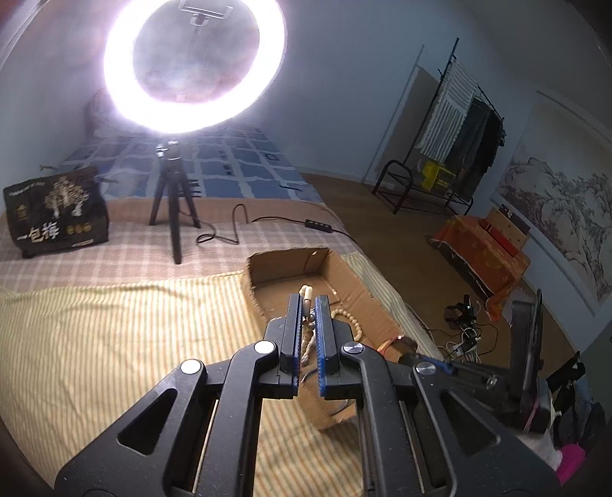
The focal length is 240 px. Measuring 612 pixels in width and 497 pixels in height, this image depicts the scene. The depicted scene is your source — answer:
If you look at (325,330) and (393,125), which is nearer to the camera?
(325,330)

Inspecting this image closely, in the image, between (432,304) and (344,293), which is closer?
(344,293)

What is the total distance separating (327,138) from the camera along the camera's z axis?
177.6 centimetres

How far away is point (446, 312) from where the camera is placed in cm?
102.5

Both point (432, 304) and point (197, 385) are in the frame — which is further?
point (432, 304)

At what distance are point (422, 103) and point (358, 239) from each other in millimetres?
1652

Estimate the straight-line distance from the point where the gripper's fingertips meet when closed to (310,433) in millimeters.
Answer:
215

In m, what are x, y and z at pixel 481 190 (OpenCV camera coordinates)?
(2.385, -0.691, 2.515)

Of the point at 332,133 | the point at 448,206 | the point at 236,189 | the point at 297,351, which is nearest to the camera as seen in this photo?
the point at 297,351

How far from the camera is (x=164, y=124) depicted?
26.5 cm

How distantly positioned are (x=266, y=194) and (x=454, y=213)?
292.2 cm

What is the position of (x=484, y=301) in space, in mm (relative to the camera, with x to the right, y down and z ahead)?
(1205, 409, 1232)

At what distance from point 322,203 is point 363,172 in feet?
5.132

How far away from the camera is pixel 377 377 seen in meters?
0.062

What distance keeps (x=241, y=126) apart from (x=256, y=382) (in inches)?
61.38

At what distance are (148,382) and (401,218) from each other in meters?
1.892

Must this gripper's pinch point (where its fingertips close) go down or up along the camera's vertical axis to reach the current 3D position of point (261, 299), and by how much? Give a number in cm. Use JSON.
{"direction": "down", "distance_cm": 5.6}

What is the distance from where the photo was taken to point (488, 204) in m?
2.450

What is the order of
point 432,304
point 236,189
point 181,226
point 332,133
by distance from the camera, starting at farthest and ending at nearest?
point 332,133 > point 432,304 > point 236,189 > point 181,226

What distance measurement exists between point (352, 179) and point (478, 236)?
125.5cm

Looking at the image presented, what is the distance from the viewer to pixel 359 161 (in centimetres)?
203.8

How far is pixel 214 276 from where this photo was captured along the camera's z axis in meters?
0.367

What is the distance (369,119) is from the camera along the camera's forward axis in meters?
1.780

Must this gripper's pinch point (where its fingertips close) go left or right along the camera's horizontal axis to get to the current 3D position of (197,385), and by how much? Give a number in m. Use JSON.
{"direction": "left", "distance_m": 0.033}

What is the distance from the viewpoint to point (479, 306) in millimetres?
1177

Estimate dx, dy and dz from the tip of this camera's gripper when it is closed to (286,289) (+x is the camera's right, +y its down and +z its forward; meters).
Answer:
(-0.034, 0.046, 0.259)

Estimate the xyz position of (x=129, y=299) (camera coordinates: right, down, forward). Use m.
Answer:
(-0.259, 0.085, 0.265)
